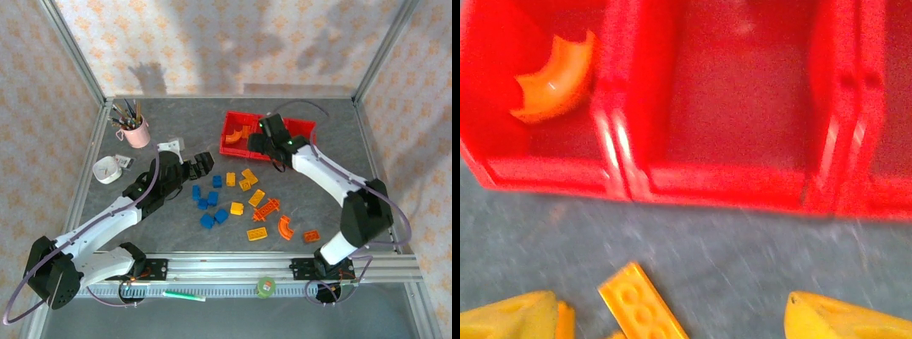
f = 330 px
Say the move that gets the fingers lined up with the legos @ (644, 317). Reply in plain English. Translate 18 mm to the left and 102 mm down.
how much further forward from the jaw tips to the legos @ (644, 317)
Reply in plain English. About 88 mm, forward only.
